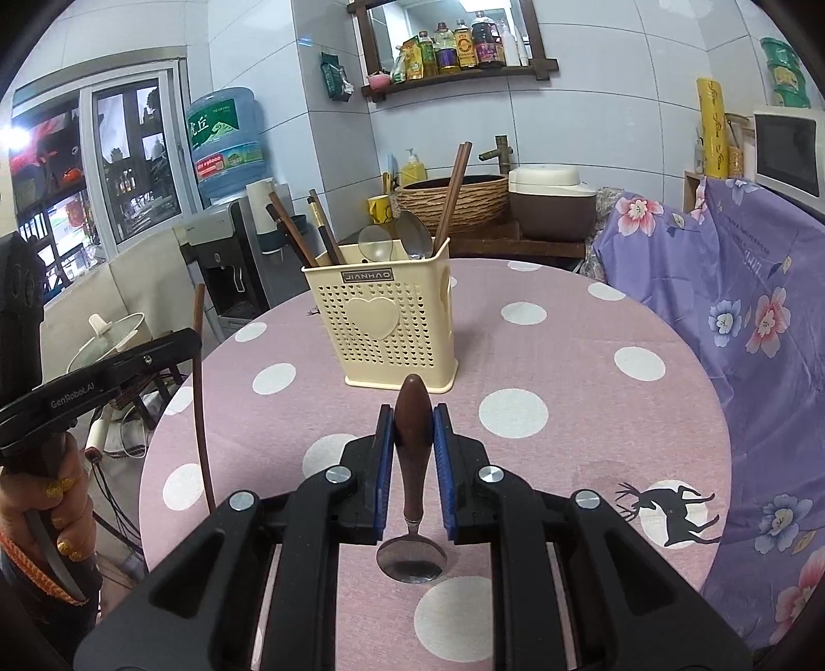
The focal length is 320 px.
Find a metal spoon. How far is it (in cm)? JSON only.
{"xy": [374, 238], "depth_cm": 32.3}
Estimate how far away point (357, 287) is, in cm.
29.7
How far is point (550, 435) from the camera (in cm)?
26.7
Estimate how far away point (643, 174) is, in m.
0.84
